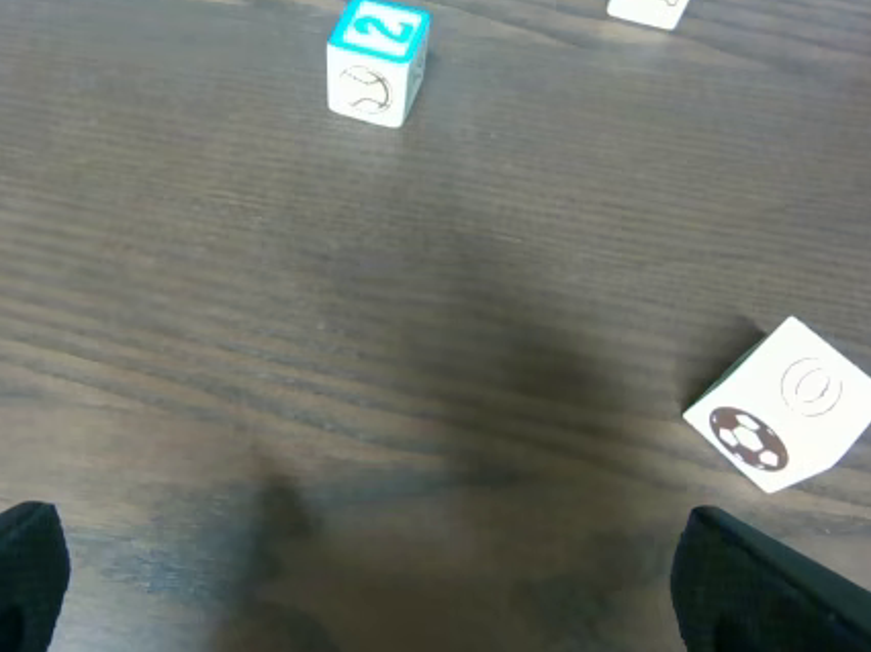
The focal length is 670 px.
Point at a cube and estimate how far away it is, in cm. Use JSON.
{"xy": [381, 35], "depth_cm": 22.5}
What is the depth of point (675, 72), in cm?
26.5
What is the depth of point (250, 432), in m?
0.189
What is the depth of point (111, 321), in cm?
20.4
